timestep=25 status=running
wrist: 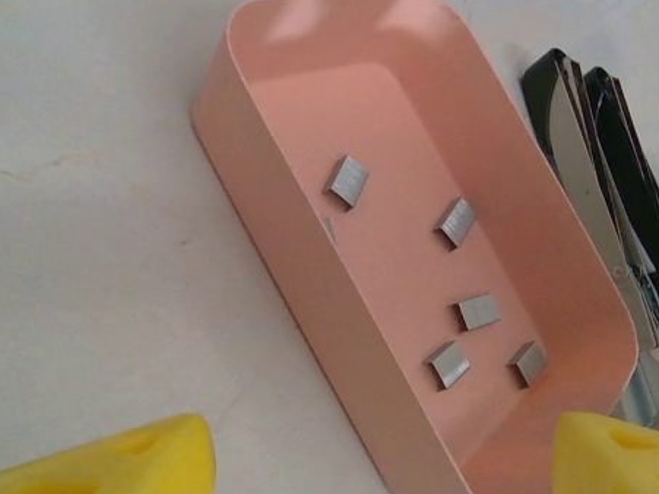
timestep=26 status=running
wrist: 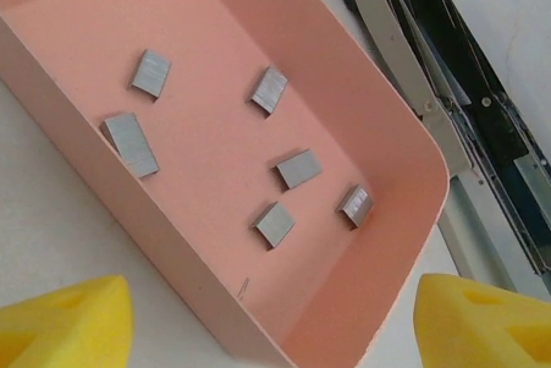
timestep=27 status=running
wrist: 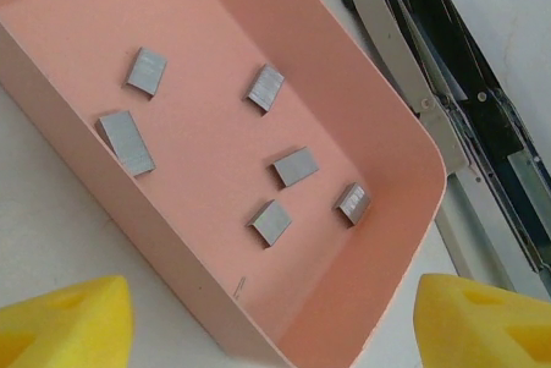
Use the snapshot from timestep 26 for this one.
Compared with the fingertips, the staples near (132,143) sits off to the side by fifty-two millimetres left.
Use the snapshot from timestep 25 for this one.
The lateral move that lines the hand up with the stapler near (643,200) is one hundred sixty-four millimetres right.
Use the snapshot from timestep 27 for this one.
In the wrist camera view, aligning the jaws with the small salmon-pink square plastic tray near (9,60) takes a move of eighty-one millimetres left and twenty-five millimetres up.
